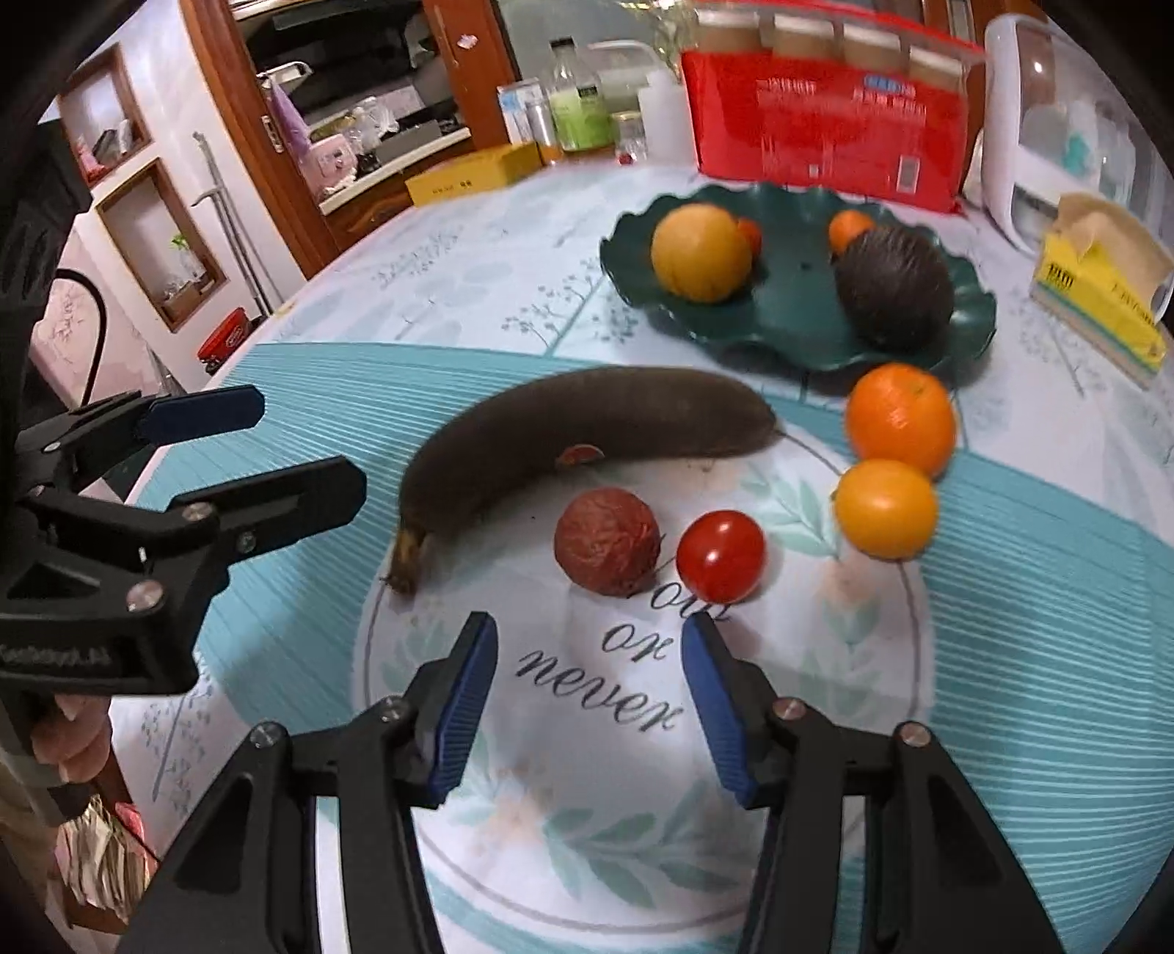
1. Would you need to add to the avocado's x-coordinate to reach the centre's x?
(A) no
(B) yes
(A) no
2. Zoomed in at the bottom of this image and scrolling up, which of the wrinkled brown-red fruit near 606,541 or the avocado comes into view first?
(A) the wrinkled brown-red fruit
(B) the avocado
(A) the wrinkled brown-red fruit
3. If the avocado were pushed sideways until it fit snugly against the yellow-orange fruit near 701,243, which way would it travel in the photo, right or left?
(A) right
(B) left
(B) left
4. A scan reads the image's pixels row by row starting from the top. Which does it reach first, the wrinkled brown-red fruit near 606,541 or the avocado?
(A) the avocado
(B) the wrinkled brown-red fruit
(A) the avocado
